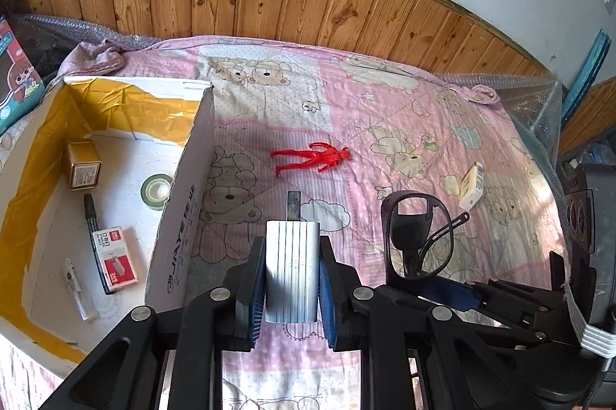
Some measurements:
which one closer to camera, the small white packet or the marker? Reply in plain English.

The marker is the nearer one.

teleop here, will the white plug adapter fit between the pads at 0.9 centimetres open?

No.

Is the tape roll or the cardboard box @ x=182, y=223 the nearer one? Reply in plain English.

The cardboard box is nearer the lens.

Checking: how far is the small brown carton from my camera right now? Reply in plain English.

I'd estimate 25.4 centimetres.

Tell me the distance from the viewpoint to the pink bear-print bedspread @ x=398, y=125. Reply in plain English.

The depth is 47.0 centimetres.

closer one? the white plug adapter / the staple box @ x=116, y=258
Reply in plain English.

the white plug adapter

